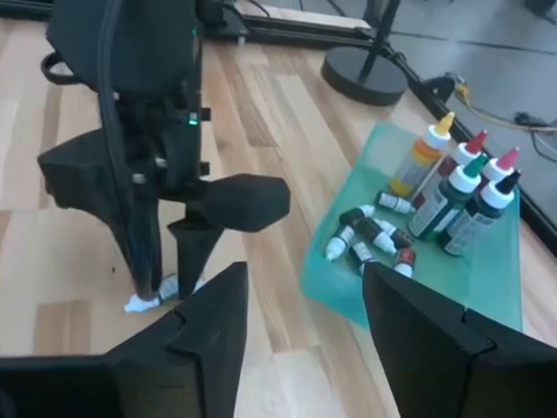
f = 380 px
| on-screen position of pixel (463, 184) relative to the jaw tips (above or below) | above |
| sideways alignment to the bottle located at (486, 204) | 21 cm right |
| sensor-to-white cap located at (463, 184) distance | 38 cm |
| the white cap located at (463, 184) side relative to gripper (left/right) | right |
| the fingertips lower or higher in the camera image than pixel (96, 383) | higher |
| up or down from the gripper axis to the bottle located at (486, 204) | down |
